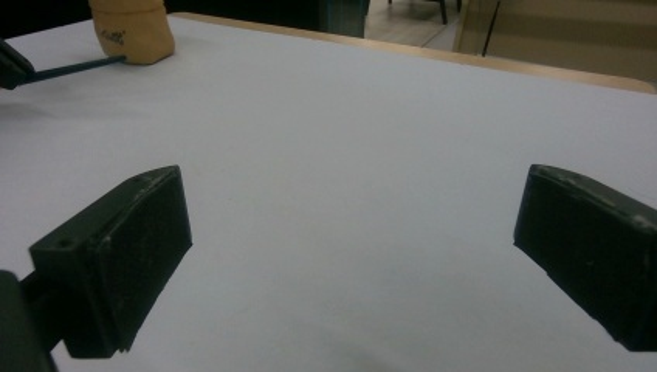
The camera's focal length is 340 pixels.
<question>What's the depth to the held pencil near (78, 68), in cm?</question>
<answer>33.5 centimeters</answer>
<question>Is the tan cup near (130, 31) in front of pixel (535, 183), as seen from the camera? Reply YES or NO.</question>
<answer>NO</answer>
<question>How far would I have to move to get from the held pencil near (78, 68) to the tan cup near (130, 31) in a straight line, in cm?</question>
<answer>7.6 centimeters</answer>
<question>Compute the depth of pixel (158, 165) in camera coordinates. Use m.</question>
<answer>0.248 meters</answer>
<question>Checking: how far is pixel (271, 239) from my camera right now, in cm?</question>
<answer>19.1 centimeters</answer>
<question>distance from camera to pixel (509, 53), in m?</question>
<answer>1.384 meters</answer>
